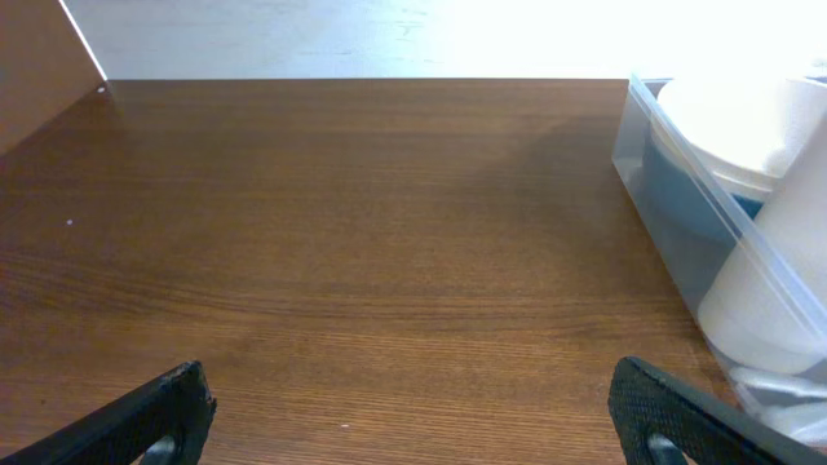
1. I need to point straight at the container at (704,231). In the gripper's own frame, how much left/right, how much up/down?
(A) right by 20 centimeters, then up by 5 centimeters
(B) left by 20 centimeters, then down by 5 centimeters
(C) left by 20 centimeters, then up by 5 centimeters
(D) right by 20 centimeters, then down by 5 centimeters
D
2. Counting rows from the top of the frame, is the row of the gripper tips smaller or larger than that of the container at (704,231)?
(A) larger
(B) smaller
A
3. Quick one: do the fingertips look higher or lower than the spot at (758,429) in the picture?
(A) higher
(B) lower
A
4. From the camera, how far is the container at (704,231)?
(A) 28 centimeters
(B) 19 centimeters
A
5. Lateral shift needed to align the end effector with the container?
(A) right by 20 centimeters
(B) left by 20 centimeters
A
